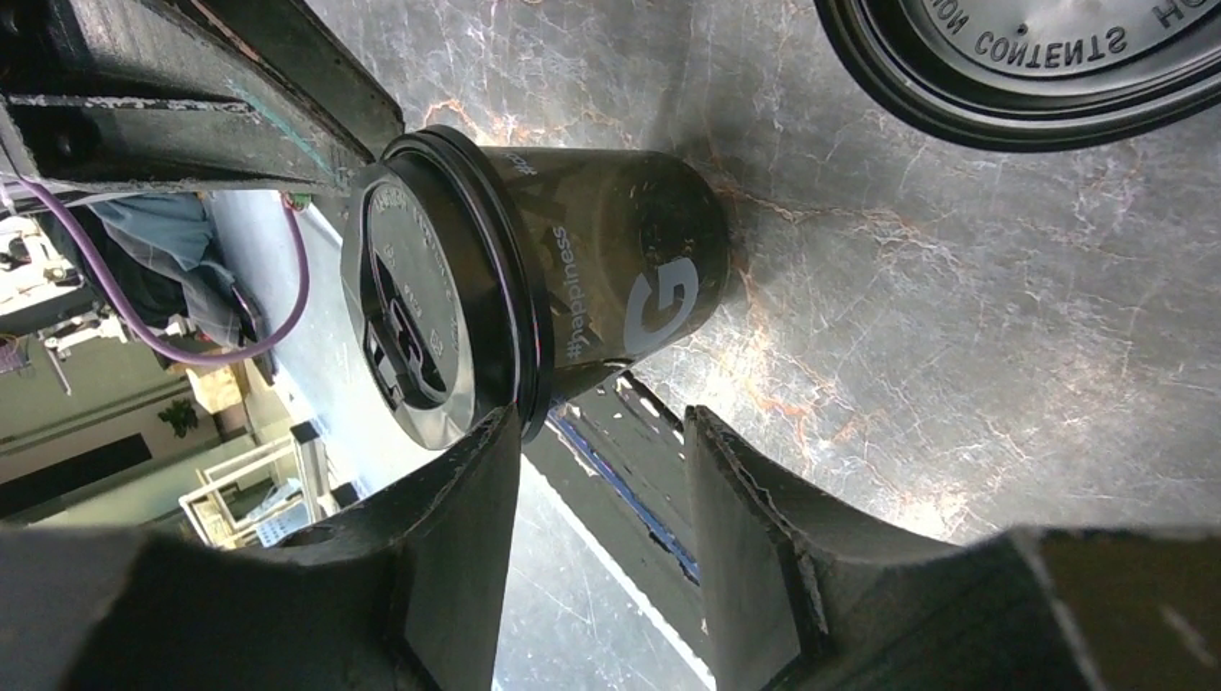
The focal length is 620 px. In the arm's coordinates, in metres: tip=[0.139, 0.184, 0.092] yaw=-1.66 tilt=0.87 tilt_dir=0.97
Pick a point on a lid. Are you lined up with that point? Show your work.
Lid: at (1015, 75)
Spot straight below the gripper: (795, 308)
Offset right in the picture ≈ 0.052 m
Offset up in the picture ≈ 0.075 m
Picture right, in the arm's axes = (cos(yaw), sin(yaw)) = (cos(-1.66), sin(-1.66)) = (-0.089, -0.996)
Picture up, in the arm's axes = (-sin(yaw), cos(yaw)) = (0.996, -0.089)
Move = offset right · picture right + offset up · picture up = 0.052 · (-0.089, -0.996) + 0.075 · (0.996, -0.089) = (0.070, -0.058) m
Target = tip + move = (0.139, 0.184) + (0.070, -0.058) = (0.209, 0.126) m
Distance to move = √(0.070² + (-0.058)²) = 0.091 m
Lined up (within 0.02 m)? 0.091 ≥ 0.02, so no
